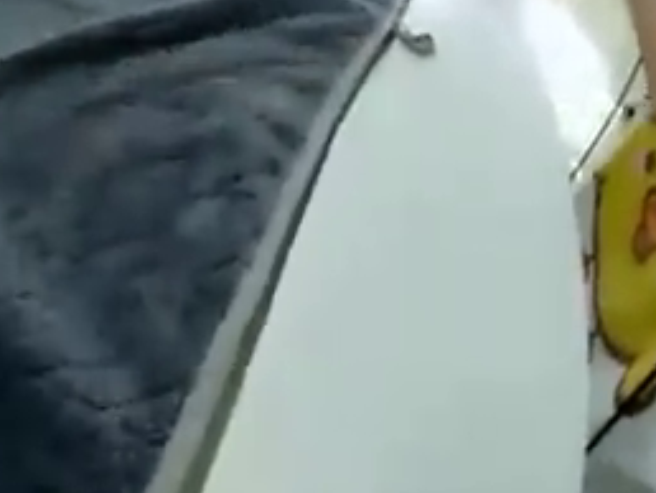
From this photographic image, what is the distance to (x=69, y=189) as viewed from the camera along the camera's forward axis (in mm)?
196

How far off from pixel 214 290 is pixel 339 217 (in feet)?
0.220

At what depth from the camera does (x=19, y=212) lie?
18.3 cm

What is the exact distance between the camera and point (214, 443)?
0.494 ft

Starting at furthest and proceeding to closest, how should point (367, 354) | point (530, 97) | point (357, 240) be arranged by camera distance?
point (530, 97)
point (357, 240)
point (367, 354)

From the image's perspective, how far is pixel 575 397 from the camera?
0.186m

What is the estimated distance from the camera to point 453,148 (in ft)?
0.877

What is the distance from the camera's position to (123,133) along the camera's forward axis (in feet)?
0.734

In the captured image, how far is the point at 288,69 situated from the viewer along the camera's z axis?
0.891ft

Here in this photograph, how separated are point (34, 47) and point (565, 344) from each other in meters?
0.305

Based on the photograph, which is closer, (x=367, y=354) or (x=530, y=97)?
(x=367, y=354)

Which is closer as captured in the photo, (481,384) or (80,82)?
(481,384)

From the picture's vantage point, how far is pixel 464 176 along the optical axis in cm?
25.4

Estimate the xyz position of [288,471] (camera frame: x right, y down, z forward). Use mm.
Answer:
(-9, 66, 150)

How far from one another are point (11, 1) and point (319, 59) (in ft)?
0.744

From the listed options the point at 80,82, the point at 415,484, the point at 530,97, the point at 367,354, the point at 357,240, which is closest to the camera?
the point at 415,484

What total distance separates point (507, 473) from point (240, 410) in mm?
93

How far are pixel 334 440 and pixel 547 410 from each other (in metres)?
0.083

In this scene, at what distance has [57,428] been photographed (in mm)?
131

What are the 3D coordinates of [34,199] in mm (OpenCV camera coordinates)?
(-113, -21, 189)

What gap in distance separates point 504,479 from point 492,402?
2.7 centimetres

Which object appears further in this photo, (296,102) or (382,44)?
(382,44)

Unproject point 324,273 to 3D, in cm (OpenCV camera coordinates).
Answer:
(-0.1, 1.0, 20.0)
